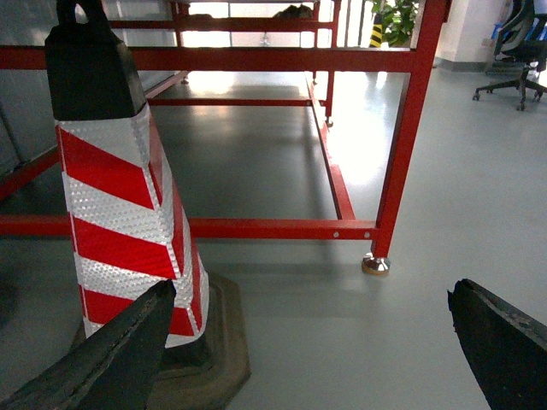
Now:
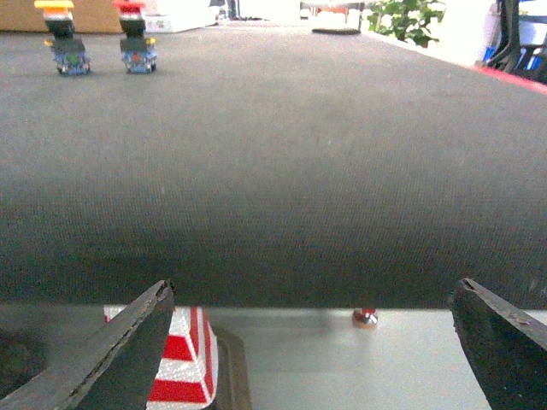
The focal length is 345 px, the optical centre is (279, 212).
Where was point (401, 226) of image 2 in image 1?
out of view
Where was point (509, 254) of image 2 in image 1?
out of view
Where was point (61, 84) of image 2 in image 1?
out of view
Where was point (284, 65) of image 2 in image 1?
out of view
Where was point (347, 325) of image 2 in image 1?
[356, 272]
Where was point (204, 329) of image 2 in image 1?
[193, 254]
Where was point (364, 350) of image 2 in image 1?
[374, 297]
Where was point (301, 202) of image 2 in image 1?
out of view
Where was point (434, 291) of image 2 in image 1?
out of view
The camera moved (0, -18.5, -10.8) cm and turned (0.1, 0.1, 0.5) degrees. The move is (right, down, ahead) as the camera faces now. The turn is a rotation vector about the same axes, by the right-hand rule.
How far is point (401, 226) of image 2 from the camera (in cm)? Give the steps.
In image 1: out of view, so can't triangulate
Depth: about 17.5 cm
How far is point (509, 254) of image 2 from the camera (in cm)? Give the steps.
In image 1: out of view, so can't triangulate
Depth: about 17.7 cm
